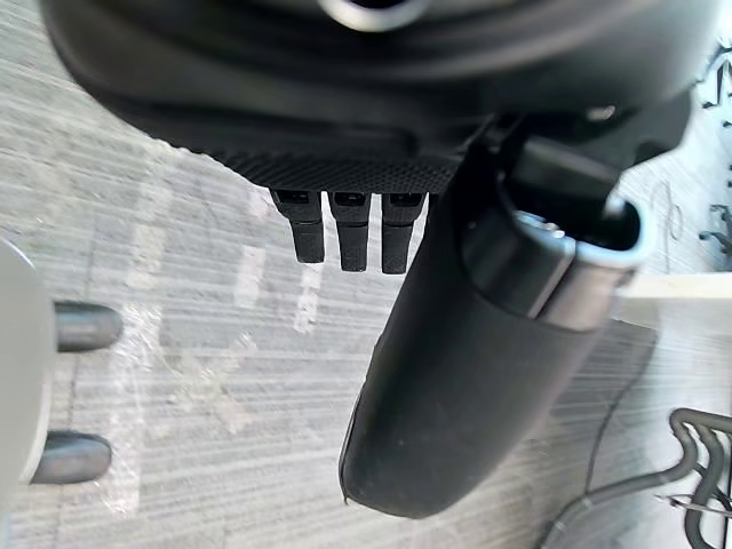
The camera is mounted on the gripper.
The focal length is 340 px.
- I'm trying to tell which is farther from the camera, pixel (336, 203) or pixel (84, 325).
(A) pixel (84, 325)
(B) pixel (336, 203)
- (A) pixel (84, 325)
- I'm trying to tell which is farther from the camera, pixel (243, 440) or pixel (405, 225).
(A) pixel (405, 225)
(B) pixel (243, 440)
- (B) pixel (243, 440)
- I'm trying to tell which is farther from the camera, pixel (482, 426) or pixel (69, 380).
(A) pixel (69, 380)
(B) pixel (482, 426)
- (A) pixel (69, 380)
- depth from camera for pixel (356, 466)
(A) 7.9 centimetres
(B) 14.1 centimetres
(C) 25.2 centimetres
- (A) 7.9 centimetres
